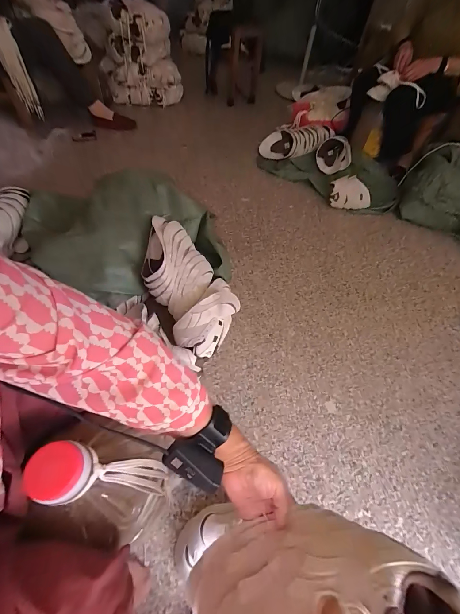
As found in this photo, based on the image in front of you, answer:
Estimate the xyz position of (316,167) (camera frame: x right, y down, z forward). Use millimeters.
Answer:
(448, -720, 1427)

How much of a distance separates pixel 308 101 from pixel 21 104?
58.46 inches

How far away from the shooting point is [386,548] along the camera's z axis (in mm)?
300

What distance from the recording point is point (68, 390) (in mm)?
279

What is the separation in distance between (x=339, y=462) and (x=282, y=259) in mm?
704

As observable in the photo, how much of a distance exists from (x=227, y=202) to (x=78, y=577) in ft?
3.93

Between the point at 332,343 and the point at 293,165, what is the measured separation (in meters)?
0.96

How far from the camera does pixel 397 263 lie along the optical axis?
1.14 metres

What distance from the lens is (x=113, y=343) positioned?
0.27 metres

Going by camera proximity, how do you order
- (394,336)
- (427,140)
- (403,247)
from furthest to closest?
(427,140), (403,247), (394,336)

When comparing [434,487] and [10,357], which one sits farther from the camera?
[434,487]

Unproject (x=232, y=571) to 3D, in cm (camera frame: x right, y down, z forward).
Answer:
(0.3, 32.1, 33.6)

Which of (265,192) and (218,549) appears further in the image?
(265,192)

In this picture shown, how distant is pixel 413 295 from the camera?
3.443 feet

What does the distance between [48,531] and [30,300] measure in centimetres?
30.7

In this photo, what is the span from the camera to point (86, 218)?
2.896ft

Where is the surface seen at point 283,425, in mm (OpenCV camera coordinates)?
(145, 320, 748)

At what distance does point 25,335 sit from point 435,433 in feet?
3.23

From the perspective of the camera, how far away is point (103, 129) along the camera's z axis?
1.49 m

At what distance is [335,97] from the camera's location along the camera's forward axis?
1.59 metres

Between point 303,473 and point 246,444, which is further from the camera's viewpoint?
point 303,473

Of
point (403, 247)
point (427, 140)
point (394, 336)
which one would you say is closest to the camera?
point (394, 336)

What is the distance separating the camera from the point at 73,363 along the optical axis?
0.24 meters
